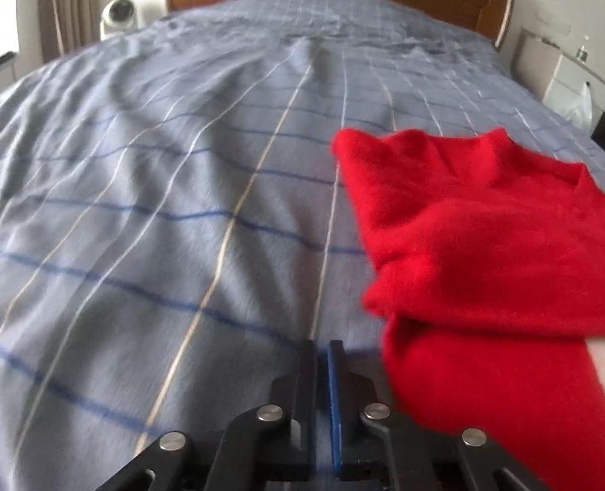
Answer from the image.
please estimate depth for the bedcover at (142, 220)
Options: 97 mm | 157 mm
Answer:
157 mm
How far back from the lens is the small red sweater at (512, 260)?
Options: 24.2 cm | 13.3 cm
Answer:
13.3 cm
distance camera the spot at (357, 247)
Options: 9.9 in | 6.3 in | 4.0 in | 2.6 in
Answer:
6.3 in
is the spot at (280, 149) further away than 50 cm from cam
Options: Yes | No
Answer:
No
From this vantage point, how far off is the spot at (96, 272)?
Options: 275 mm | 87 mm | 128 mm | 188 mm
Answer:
128 mm
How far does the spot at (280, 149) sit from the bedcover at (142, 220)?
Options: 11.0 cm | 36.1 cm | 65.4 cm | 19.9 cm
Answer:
11.0 cm
